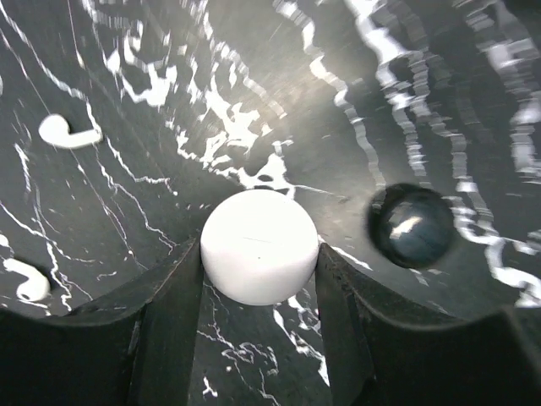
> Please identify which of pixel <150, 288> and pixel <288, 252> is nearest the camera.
Pixel <150, 288>.
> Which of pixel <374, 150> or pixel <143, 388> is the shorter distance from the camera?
Pixel <143, 388>.
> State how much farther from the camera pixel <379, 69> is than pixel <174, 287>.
10.2 cm.
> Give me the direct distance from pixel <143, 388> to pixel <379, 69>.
19.6 cm.
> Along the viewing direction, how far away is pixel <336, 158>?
20.2 cm.
